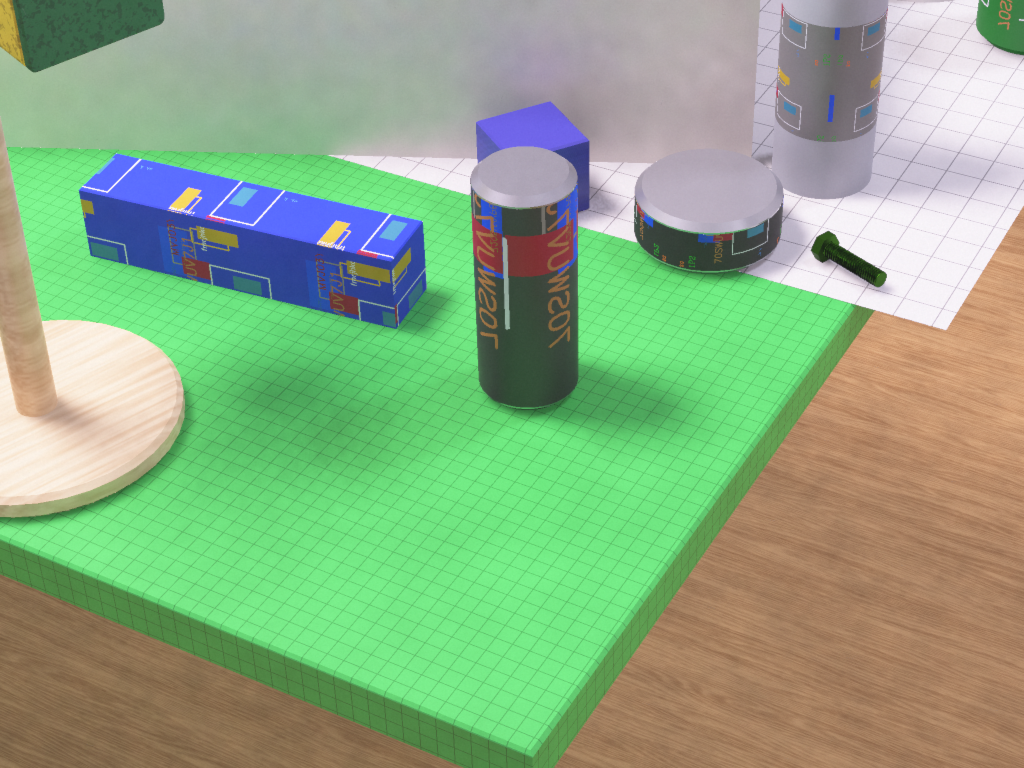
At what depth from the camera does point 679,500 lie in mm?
1050

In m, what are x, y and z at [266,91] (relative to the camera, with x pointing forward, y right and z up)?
(1.281, -0.149, 0.177)

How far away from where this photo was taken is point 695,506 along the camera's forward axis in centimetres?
104.6

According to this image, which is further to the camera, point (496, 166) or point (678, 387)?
point (678, 387)

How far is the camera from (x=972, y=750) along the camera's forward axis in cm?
212.7

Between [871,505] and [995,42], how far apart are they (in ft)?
3.615

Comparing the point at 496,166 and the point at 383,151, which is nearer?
the point at 496,166

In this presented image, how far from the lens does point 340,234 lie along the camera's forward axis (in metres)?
1.156

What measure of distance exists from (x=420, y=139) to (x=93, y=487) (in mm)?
350

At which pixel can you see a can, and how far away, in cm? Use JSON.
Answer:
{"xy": [526, 276], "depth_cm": 104.9}

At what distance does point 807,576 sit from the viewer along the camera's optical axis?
232.8cm

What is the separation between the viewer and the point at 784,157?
49.31 inches

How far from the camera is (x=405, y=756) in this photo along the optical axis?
84.18 inches

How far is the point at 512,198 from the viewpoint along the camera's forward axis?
1024mm

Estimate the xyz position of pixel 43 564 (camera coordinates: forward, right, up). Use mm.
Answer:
(1034, -229, -88)

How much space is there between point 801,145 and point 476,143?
199mm

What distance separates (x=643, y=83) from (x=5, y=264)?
41.3 cm
